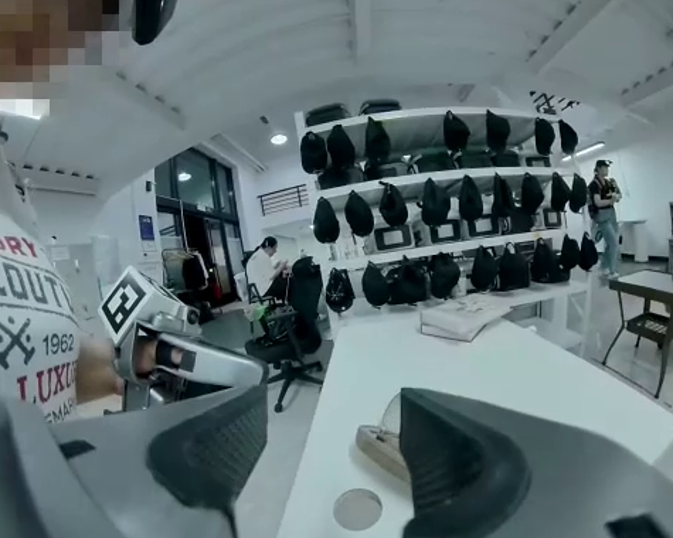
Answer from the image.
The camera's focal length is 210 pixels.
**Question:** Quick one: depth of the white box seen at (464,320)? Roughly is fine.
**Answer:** Around 54 cm.

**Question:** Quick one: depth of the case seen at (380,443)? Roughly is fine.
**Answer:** Around 22 cm.

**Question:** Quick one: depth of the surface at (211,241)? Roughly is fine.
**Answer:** Around 502 cm.

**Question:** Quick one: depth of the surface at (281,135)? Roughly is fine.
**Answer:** Around 523 cm.

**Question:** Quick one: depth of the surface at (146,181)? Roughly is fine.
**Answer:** Around 296 cm.

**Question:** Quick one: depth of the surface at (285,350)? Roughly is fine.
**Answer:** Around 150 cm.

